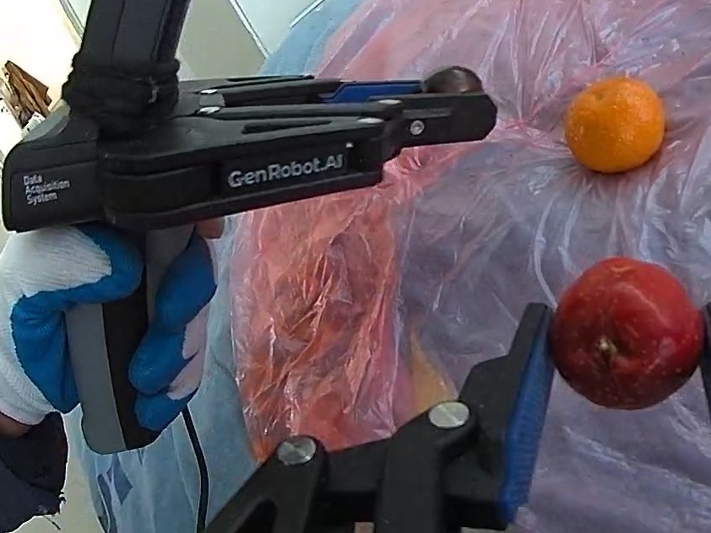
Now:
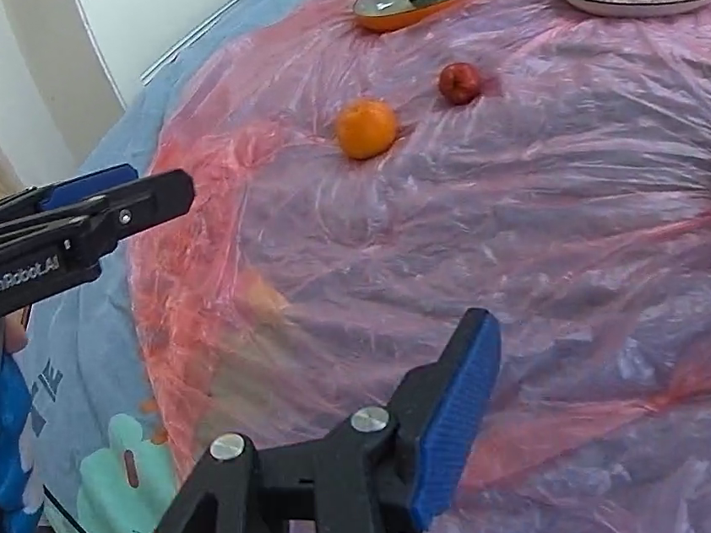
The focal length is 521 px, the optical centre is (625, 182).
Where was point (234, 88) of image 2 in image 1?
[394, 45]
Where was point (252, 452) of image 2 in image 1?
on the gripper
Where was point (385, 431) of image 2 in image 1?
on the gripper
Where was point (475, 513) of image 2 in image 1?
out of view
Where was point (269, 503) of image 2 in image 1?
on the gripper
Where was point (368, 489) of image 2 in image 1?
on the gripper
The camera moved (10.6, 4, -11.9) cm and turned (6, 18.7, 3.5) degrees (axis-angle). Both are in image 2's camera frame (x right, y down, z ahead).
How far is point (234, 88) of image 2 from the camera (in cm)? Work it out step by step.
Match in image 1: (394, 45)
Lens distortion: too large to triangulate
Depth by eye ≈ 41.6 cm
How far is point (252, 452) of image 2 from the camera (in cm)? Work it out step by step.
Match in image 1: it moves with the camera, so can't triangulate
Depth by eye ≈ 6.0 cm
